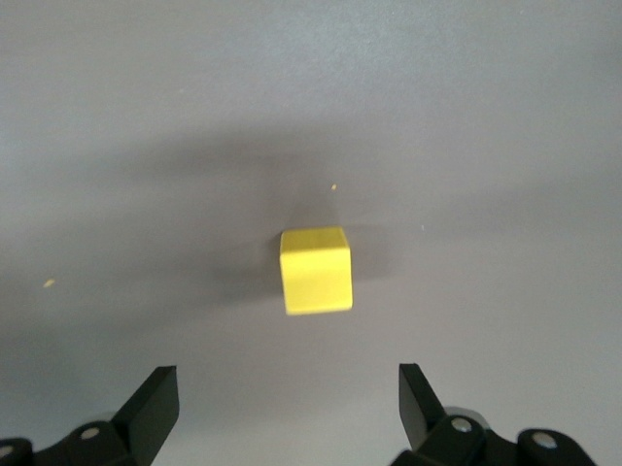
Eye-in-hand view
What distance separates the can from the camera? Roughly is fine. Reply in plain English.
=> I'd need a view that shows the can, and this one doesn't.
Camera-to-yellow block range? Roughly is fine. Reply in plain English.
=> The yellow block sits about 263 millimeters away.
